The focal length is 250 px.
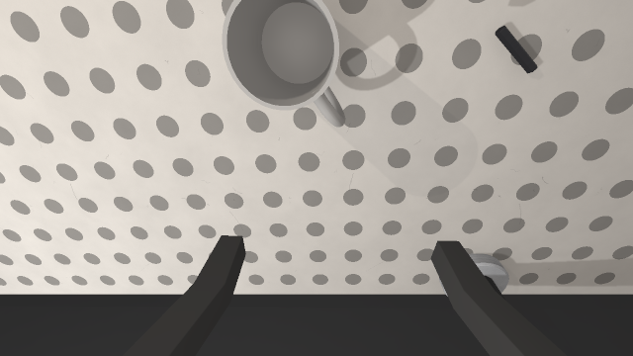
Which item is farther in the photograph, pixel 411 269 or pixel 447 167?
pixel 411 269

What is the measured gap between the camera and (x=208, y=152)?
0.302 meters

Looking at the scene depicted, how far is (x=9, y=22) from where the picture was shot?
24.3cm

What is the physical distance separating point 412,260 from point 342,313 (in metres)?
0.261

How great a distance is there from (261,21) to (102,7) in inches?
6.12

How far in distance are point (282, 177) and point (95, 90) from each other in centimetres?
22.2

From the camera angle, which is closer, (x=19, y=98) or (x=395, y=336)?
(x=19, y=98)

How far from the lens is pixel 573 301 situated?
537 mm

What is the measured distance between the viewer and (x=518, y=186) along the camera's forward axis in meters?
0.303

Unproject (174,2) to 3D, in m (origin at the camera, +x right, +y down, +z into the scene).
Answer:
(-0.129, -0.160, 0.228)

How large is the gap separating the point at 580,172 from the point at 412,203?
0.188 meters

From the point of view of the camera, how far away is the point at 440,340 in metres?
0.488

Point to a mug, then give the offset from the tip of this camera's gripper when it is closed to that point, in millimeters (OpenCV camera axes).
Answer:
[284, 53], offset (-41, -151, 126)

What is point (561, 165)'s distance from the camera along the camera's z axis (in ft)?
0.942

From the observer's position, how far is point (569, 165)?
287 millimetres

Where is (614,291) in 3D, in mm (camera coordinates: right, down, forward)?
(458, 174, 384)

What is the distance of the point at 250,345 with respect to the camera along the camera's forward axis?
50.5 cm

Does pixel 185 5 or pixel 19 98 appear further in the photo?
pixel 19 98
